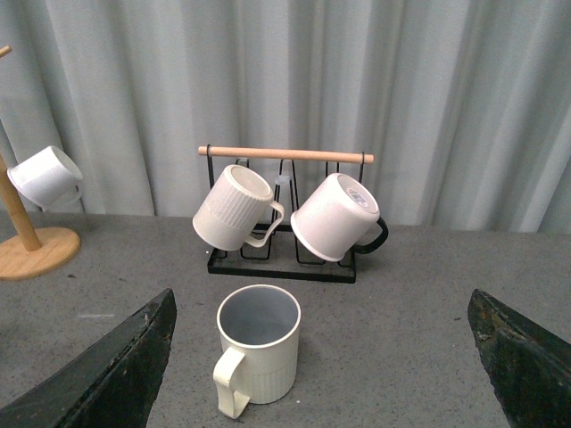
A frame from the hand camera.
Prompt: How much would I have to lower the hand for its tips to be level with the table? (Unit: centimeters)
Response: 28.4

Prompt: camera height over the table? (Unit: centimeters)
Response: 35.4

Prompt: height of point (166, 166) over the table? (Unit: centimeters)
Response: 10.3

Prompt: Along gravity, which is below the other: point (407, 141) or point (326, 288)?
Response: point (326, 288)

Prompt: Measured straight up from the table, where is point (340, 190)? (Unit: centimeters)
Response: 15.8

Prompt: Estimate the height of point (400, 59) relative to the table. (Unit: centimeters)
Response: 28.7

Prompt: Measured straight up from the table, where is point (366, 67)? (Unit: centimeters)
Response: 27.7

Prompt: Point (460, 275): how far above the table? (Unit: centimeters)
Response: 0.0

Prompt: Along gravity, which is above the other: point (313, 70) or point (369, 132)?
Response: point (313, 70)

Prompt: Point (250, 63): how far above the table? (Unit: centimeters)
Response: 27.7

